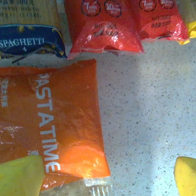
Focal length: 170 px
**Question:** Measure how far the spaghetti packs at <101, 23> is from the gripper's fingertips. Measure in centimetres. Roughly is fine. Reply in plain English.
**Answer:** It's 14 cm.

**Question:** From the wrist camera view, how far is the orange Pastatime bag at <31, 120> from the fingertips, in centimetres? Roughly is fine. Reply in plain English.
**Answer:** 12 cm, roughly.

